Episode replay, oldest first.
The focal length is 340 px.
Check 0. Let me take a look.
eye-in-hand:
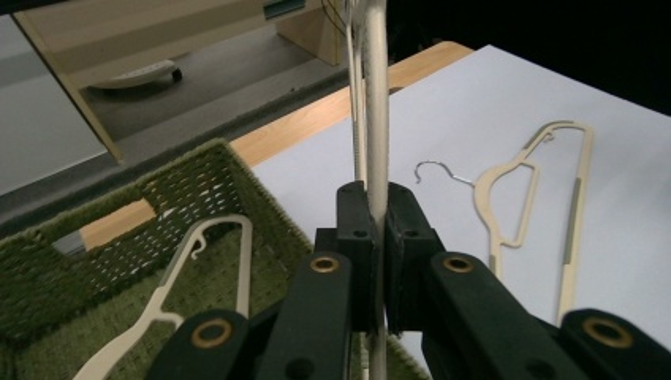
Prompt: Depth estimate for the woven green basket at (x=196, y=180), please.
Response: 35.2 centimetres

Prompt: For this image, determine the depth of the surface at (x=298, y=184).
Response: 46.2 centimetres

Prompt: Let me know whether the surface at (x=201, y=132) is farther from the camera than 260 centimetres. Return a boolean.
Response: False

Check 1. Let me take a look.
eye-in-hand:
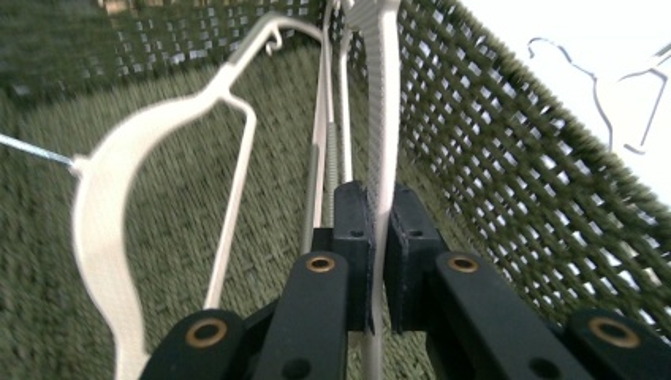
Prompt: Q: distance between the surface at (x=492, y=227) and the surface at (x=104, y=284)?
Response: 21.9 centimetres

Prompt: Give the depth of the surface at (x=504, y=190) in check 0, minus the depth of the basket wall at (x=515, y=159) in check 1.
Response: 25.4 centimetres

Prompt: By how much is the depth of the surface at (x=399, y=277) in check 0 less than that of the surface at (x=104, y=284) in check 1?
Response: 5.6 centimetres

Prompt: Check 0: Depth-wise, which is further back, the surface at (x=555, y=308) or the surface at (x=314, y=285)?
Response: The surface at (x=555, y=308)

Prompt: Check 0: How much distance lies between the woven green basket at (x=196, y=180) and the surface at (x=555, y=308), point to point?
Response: 38.6 centimetres

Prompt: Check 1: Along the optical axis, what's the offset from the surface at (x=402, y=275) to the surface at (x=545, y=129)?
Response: 9.2 centimetres

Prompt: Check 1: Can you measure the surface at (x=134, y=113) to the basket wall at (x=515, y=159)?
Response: 26.1 centimetres

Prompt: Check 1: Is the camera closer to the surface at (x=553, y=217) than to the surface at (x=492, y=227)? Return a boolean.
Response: True

